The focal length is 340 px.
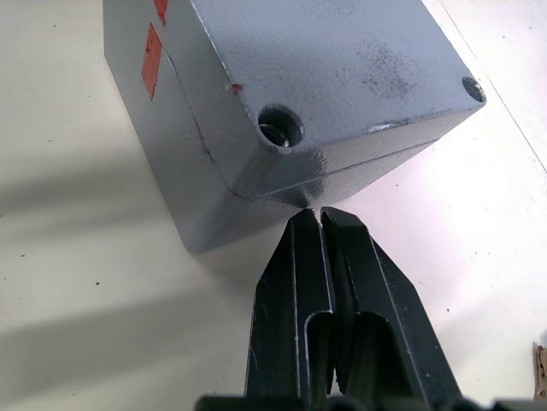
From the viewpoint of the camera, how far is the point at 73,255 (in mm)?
85

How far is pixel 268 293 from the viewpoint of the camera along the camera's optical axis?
0.216 feet

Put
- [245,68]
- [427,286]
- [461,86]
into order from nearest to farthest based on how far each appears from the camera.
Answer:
1. [245,68]
2. [461,86]
3. [427,286]

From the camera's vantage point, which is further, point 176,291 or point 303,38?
point 176,291

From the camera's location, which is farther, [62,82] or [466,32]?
[466,32]

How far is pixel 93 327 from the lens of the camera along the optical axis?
82 mm

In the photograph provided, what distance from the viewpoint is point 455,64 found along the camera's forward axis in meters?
0.087

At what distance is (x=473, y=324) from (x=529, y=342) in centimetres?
3.3

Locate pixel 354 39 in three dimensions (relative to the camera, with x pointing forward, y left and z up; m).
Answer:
(0.072, -0.018, 0.035)

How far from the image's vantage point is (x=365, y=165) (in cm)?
7.9

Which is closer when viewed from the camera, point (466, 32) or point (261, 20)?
point (261, 20)

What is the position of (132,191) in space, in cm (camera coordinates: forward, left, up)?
(9.7, 4.1, 0.3)

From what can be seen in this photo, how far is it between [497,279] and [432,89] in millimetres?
105

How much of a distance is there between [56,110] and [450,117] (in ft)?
0.353

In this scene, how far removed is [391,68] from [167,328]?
0.083 metres

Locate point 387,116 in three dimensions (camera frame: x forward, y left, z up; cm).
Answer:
(6.6, -2.3, 1.7)

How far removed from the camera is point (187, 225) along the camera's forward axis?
0.090 m

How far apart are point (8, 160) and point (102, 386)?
63 mm

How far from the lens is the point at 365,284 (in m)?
0.064

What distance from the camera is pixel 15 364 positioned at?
2.90 inches

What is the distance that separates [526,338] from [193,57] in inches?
6.41

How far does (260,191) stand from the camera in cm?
6.5

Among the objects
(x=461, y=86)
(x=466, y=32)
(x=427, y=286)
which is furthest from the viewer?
(x=466, y=32)
